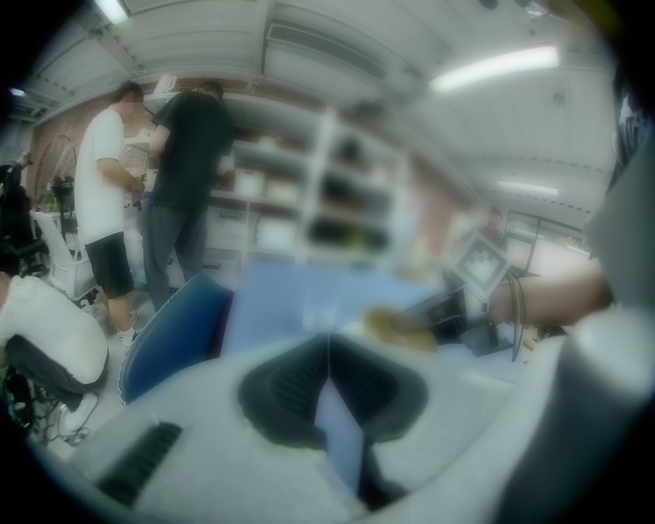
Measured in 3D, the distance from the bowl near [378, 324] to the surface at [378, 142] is 177 centimeters.
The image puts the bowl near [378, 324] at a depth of 23 centimeters.
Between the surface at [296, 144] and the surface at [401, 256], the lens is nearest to the surface at [296, 144].
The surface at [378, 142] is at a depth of 133 centimeters.
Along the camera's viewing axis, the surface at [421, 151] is 211 centimeters out.
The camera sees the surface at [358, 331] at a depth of 25 centimeters.
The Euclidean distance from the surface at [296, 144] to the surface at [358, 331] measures 208 centimeters.
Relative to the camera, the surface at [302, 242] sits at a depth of 139 centimeters.
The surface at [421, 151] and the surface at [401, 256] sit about 190 centimeters from each other.
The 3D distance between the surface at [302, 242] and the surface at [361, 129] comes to 194 centimeters.
